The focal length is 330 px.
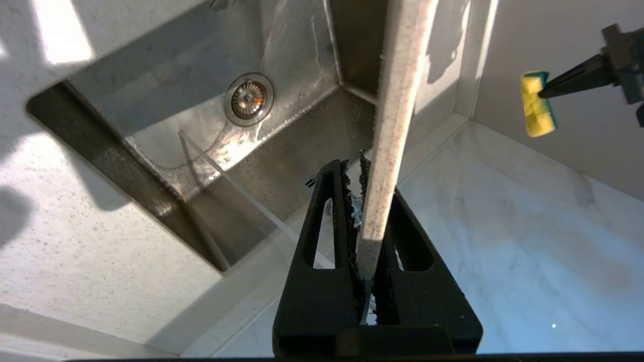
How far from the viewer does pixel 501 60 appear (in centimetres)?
66.2

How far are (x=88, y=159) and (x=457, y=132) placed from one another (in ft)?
2.453

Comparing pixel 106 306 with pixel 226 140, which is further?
pixel 226 140

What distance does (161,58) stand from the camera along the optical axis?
0.502 meters

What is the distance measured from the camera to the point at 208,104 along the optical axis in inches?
23.73

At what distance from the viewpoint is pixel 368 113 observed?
749 mm

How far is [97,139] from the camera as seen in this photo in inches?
16.83

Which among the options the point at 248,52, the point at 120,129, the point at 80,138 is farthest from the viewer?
the point at 248,52

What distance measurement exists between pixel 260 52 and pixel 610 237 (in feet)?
2.410

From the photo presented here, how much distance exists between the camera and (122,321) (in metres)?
0.457

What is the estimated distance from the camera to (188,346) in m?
0.595

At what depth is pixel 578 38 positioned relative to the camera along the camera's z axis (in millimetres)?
533

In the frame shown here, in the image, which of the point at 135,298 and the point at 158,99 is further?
the point at 158,99

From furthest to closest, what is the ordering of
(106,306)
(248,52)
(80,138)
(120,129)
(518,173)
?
(518,173) → (248,52) → (120,129) → (106,306) → (80,138)

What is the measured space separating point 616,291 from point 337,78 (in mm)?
676

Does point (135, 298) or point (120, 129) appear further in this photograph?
point (120, 129)

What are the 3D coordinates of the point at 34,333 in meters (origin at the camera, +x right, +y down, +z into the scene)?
(-0.313, 0.166, 0.350)

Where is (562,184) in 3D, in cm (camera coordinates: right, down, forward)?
(50.1, 0.6, 66.7)

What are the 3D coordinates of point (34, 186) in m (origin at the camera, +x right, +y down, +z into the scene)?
(-0.266, 0.005, 0.297)

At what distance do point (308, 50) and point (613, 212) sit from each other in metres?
0.682

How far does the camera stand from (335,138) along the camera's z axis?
2.380ft

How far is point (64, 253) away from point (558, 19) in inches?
30.97

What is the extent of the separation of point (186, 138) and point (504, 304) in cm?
64.4
